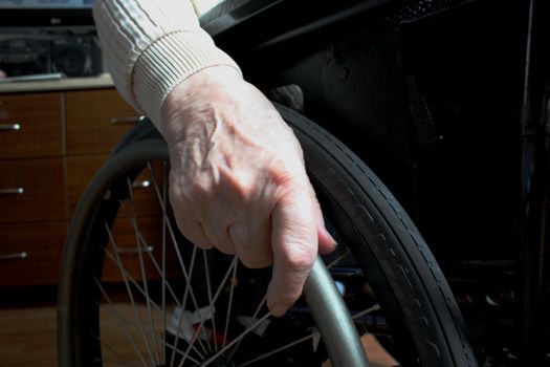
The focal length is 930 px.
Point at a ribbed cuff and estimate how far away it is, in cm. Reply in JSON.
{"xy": [172, 67], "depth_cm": 75.7}
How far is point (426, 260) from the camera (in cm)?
73.8
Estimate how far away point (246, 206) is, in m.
0.654
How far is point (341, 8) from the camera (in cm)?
83.9
